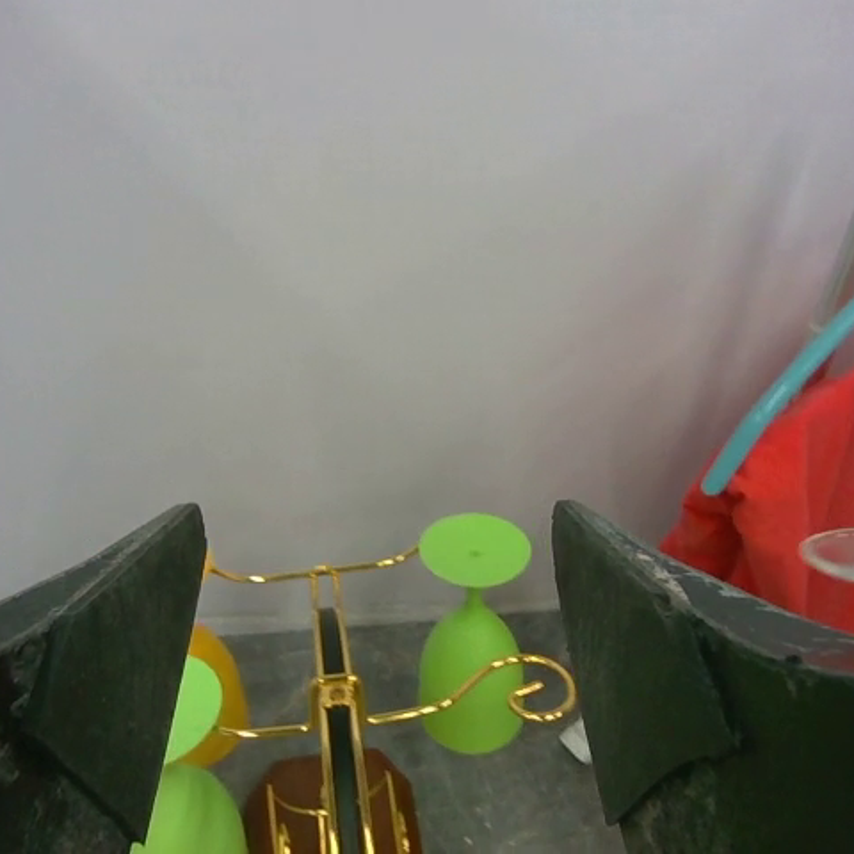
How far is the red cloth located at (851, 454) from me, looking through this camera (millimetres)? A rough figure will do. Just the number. 445
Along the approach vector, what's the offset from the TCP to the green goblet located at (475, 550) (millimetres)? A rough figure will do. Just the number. 156
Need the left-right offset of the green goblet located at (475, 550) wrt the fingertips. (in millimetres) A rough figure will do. right 65
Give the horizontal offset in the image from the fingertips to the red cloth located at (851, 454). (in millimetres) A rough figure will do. right 305
